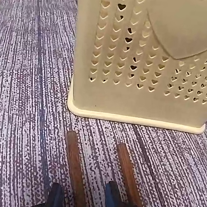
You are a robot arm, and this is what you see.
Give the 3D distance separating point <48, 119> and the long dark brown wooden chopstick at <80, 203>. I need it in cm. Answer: around 7.3 cm
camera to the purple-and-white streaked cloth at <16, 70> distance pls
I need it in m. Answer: around 0.195 m
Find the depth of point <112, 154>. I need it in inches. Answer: around 5.9 in
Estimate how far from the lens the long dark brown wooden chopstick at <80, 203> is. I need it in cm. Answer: around 11.9 cm
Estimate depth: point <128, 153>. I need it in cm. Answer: around 15.1 cm
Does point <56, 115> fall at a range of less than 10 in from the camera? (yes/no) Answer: yes
